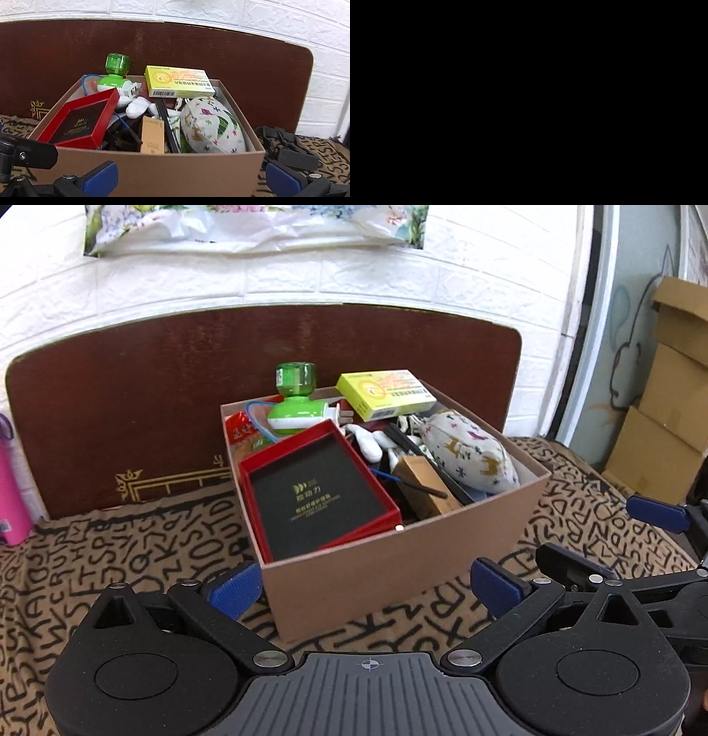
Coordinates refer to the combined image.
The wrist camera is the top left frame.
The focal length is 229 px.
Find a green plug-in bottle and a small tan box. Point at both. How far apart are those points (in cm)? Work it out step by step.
Green plug-in bottle: pixel (115, 76), depth ≈ 39.4 cm
Small tan box: pixel (152, 134), depth ≈ 28.7 cm
Offset in the image plane ≈ 12.6 cm
Depth offset = 39.4 - 28.7 = 10.7 cm
Straight-line distance = sqrt(offset in the image plane^2 + depth offset^2) = sqrt(12.6^2 + 10.7^2) = 16.5 cm
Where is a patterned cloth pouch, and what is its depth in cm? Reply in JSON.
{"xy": [211, 125], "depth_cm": 27.2}
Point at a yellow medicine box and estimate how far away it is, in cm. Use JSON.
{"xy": [179, 81], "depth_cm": 41.0}
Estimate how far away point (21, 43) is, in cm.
43.6
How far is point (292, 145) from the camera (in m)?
0.485
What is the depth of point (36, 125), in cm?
45.8
